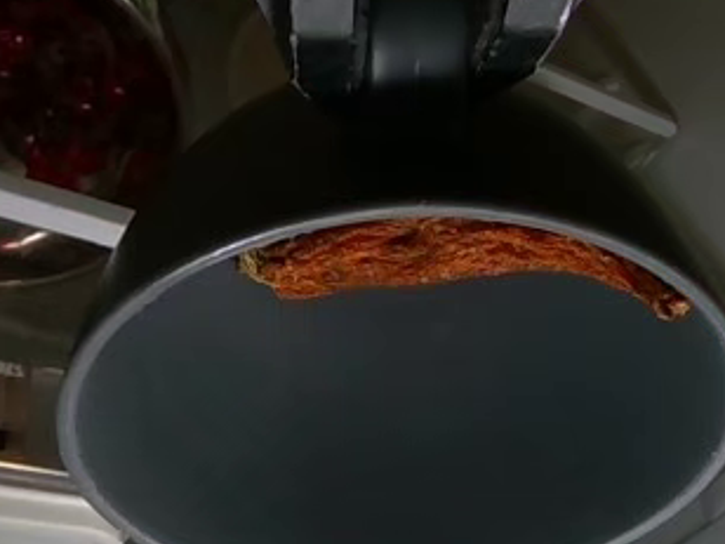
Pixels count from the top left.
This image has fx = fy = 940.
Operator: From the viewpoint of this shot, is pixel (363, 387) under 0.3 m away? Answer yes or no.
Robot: yes
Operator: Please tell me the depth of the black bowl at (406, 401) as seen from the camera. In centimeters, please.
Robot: ~18.9 cm
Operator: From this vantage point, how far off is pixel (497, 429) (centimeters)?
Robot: ~18.1 cm
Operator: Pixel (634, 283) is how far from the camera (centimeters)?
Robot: ~12.9 cm
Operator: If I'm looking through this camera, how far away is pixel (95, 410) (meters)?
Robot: ~0.137 m
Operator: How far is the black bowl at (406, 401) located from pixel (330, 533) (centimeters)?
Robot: ~3.0 cm
